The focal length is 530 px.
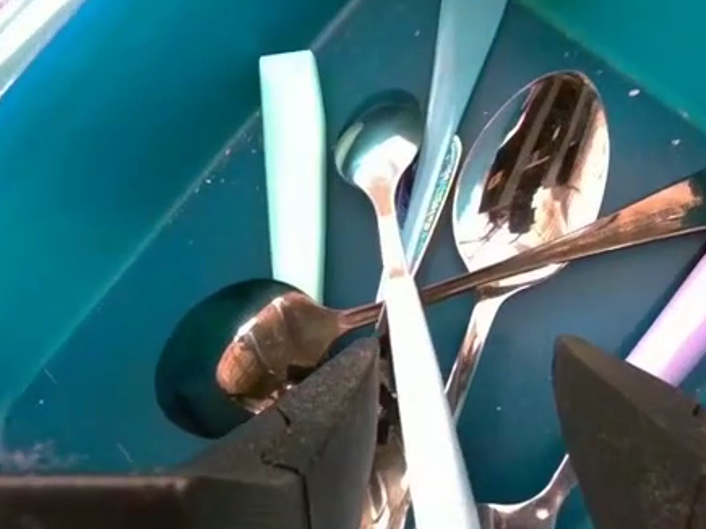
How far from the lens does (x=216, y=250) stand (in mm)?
189

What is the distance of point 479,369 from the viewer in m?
0.158

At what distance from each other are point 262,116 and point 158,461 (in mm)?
122

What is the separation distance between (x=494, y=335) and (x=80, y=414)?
145mm

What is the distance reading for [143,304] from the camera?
0.635ft

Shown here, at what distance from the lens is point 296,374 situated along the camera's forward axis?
164 mm

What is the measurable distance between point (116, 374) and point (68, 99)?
96 mm

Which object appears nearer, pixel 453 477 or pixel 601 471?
pixel 601 471

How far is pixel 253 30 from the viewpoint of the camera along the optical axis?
0.164 meters

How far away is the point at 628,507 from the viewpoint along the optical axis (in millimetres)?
71

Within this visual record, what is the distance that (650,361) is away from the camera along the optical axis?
140 mm

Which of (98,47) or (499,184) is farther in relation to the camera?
(499,184)

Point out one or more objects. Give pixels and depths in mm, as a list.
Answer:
- white spoon handle [422, 408]: 133 mm

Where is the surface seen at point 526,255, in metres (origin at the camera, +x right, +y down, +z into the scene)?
(0.052, -0.003, 0.152)

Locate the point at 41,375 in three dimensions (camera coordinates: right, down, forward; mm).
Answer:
(-108, 39, 198)

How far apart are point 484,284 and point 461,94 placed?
2.45 inches

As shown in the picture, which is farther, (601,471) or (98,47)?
(98,47)

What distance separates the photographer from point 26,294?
0.579 ft
